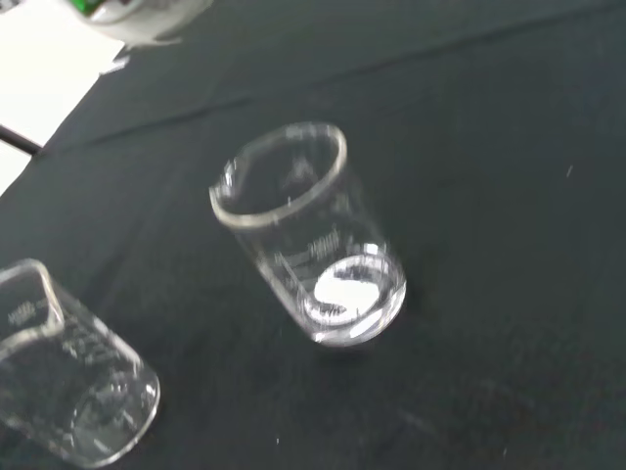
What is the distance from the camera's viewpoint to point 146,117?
62.8 centimetres

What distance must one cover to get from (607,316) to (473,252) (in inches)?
2.98

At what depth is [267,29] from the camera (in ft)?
2.17

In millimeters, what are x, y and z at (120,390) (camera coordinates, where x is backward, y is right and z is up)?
(-315, -102, -81)

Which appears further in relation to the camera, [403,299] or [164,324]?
[164,324]

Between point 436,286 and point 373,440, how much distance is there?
0.289 ft

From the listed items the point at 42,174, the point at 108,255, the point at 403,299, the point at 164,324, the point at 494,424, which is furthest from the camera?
the point at 42,174

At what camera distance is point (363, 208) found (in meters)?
0.28

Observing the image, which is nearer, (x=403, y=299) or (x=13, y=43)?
(x=403, y=299)

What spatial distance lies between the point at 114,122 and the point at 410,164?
0.39 m

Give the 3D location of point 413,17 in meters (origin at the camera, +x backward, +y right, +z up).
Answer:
(-0.543, 0.088, 0.197)

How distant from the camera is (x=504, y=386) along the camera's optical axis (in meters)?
0.26

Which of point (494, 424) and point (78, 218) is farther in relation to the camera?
point (78, 218)

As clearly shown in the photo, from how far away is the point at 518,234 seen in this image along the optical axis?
0.32 m

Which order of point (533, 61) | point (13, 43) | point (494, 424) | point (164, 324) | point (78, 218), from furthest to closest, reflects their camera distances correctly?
point (13, 43), point (78, 218), point (533, 61), point (164, 324), point (494, 424)

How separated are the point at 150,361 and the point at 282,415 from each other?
107mm

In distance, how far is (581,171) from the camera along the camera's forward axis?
329 millimetres

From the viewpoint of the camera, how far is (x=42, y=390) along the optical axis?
0.28 meters

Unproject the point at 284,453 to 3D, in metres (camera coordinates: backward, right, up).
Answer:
(-0.279, -0.015, -0.101)

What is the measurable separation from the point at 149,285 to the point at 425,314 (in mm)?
207

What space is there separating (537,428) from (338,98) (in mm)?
325

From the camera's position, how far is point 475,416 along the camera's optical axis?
0.833ft

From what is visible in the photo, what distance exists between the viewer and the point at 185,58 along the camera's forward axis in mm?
703
